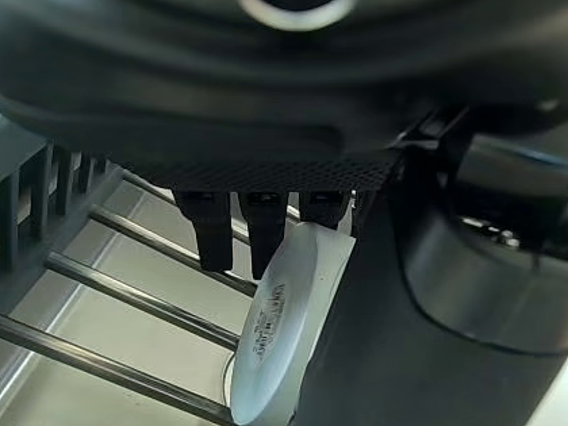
### Report the depth value at the spot at (306, 176). Measure in centimetres.
8.0 cm.

### The spot at (325, 241) vs the spot at (449, 30), which is nearer the lens?
The spot at (449, 30).

### Is the spot at (291, 407) located more distant from the camera compared to the spot at (380, 344)?
Yep.

